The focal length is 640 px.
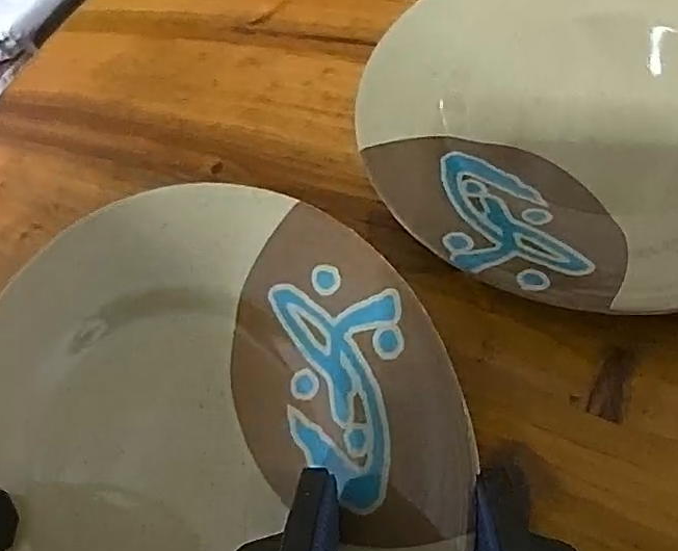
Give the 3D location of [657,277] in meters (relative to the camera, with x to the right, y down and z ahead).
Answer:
(0.071, 0.000, 0.131)

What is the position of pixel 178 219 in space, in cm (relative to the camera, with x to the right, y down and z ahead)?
(-4.1, -1.4, 16.0)

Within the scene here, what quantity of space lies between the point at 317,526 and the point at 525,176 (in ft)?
0.358

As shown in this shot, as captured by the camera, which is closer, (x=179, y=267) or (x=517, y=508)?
(x=517, y=508)

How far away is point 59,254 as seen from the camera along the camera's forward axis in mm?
167

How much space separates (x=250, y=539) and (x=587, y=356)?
90 millimetres

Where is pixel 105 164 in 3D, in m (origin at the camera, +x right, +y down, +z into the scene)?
(-0.095, -0.045, 0.245)

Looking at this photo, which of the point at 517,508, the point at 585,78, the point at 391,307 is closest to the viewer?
the point at 517,508

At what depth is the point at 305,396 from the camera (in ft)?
0.449

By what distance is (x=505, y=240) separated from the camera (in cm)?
14.9

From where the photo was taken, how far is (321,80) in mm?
226

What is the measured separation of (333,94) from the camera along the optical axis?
8.68 inches

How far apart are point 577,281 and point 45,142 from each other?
0.793ft

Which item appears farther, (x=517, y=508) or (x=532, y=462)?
(x=532, y=462)

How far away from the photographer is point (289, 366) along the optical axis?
14.1 cm

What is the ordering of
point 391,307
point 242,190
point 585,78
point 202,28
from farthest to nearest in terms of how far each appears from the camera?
1. point 202,28
2. point 585,78
3. point 242,190
4. point 391,307

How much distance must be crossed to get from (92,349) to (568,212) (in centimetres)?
13.0

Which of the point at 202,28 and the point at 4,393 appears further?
the point at 202,28

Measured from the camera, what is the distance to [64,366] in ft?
0.538

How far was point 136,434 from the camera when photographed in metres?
0.151

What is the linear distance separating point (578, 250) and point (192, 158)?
0.468ft

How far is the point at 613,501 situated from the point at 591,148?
95 mm

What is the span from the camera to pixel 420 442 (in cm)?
11.8
